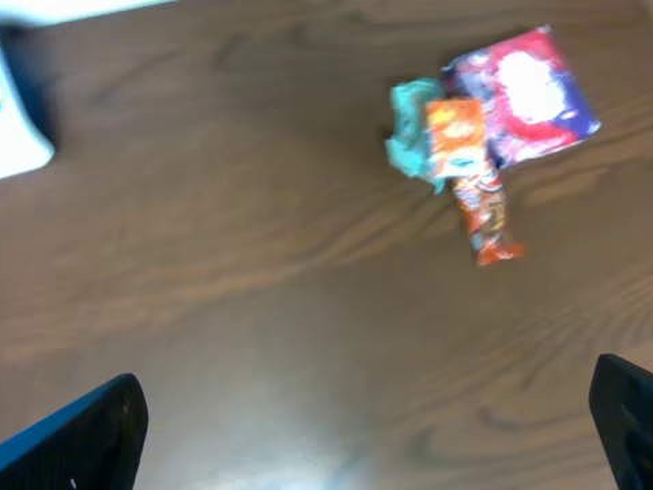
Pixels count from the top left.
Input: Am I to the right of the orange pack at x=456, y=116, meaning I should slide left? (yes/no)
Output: no
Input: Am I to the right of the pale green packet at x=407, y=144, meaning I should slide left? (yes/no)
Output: no
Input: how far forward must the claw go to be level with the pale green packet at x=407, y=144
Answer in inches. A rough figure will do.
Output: 15 in
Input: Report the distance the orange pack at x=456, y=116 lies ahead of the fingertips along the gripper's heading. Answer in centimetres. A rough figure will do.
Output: 37 cm
